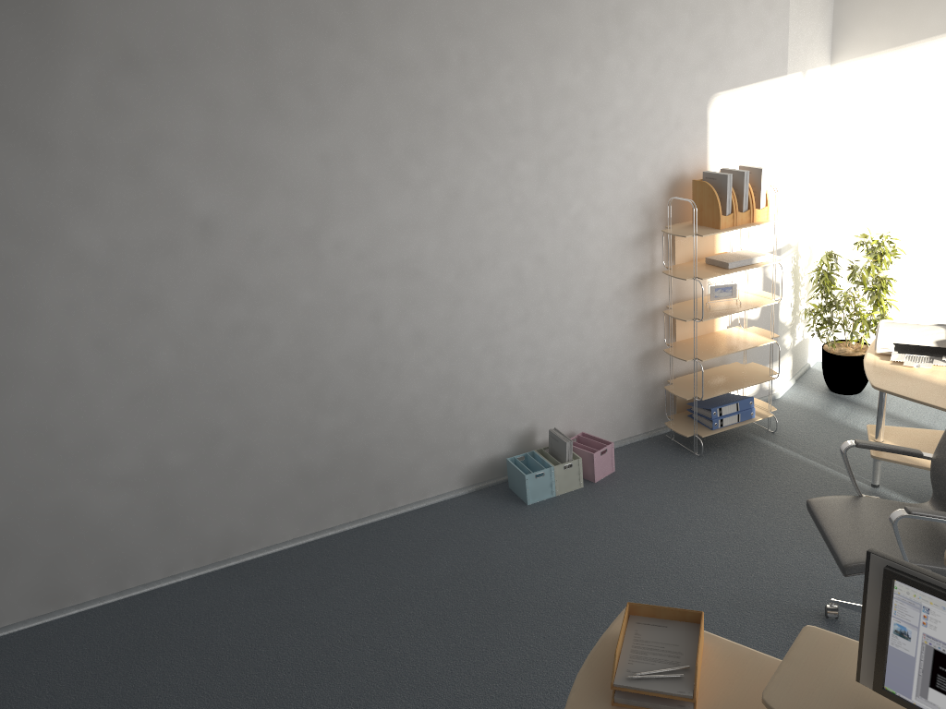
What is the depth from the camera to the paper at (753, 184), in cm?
480.5
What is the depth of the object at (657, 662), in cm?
233.3
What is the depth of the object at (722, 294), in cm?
491.2
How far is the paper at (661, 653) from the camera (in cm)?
233.8
